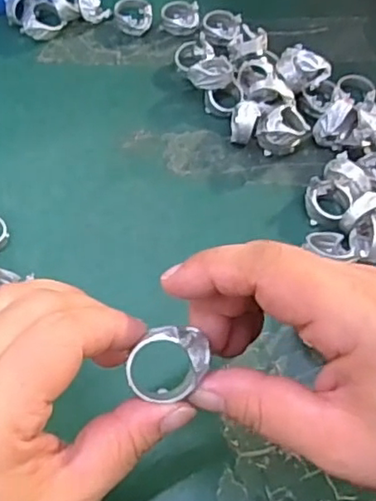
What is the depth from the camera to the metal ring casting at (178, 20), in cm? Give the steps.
Edges: (160, 18), (200, 18)
Real size parallel to the image plane ≈ 2.8 cm
Size in the image = 200 - 160 = 40 px
Focal length ≈ 600 px
Depth = focal length * real size / size in the image = 600 * 2.8 / 40 = 42.0 cm
